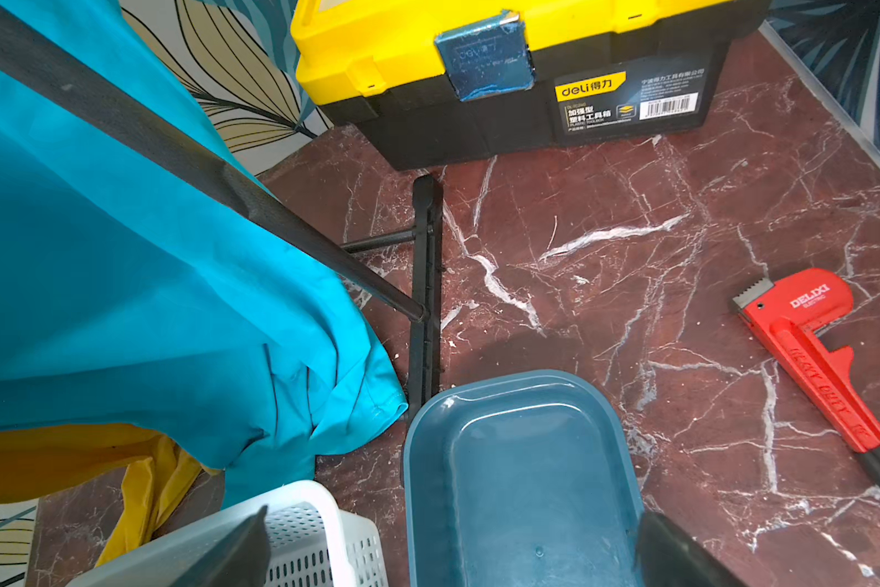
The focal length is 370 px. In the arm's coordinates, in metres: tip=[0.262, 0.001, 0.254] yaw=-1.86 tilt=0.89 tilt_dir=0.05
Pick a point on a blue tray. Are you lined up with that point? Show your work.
Blue tray: pixel (534, 482)
Spot straight below the gripper: (564, 490)
Gap right in the picture ≈ -0.025 m
Gap up in the picture ≈ 0.005 m
Picture right, in the arm's axes = (cos(yaw), sin(yaw)) = (cos(-1.86), sin(-1.86)) = (-0.285, -0.958)
Picture up, in the arm's axes = (-sin(yaw), cos(yaw)) = (0.958, -0.285)
Move = gap right * picture right + gap up * picture up = -0.025 * (-0.285, -0.958) + 0.005 * (0.958, -0.285) = (0.012, 0.023) m
Goal = tip + move = (0.262, 0.001) + (0.012, 0.023) = (0.274, 0.024) m
Distance to move = sqrt(0.012^2 + 0.023^2) = 0.026 m
Lined up (within 0.02 m)? 0.026 >= 0.02, so no
